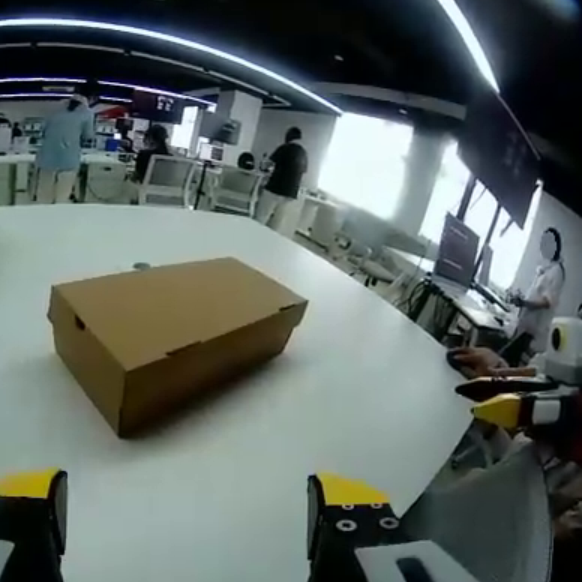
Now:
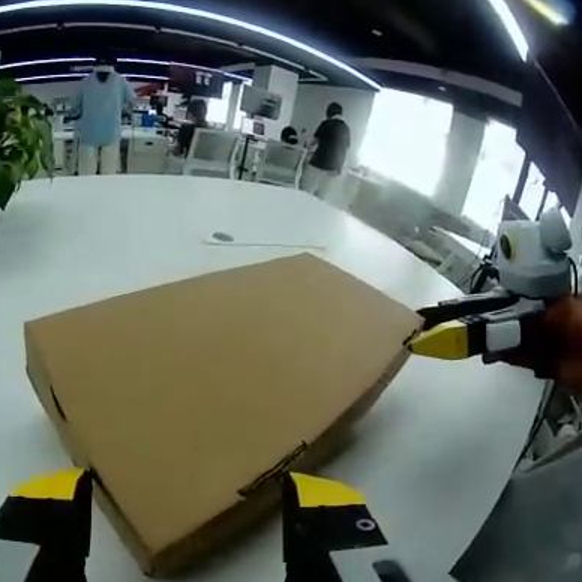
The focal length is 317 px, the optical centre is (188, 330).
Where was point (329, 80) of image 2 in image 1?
[292, 105]
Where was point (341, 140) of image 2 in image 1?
[297, 164]
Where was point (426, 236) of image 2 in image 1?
[381, 256]
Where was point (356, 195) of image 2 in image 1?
[314, 219]
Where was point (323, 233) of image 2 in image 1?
[250, 259]
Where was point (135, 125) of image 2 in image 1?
[99, 148]
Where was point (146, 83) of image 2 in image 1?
[113, 105]
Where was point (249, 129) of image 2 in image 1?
[207, 155]
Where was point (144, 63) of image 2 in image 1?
[112, 86]
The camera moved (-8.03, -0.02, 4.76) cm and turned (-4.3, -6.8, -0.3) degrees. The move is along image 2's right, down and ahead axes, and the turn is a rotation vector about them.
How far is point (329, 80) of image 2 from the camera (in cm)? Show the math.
In image 1: (292, 105)
Lens distortion: too large to triangulate
Depth by eye ≈ 390.4 cm
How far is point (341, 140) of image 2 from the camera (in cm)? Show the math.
In image 1: (297, 164)
Lens distortion: too large to triangulate
Depth by eye ≈ 266.0 cm
